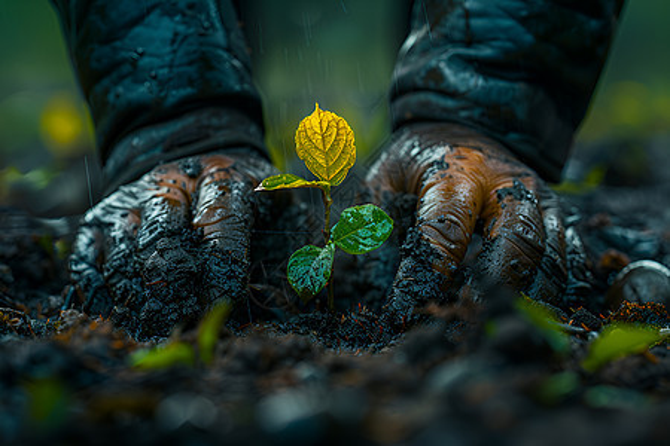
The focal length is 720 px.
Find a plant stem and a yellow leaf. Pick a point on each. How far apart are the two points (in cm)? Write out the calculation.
Plant stem: at (328, 238), depth ≈ 38.8 cm
Yellow leaf: at (326, 146), depth ≈ 37.8 cm
Difference across the image ≈ 4.9 cm
Depth difference = 38.8 - 37.8 = 1.0 cm
Distance = √(difference across the image² + depth difference²) = √(4.9² + 1.0²) = 5.0 cm
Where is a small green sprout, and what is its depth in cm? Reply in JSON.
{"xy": [353, 222], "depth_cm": 37.3}
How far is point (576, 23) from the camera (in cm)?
52.9
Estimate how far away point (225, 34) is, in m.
0.54
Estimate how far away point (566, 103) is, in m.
0.57
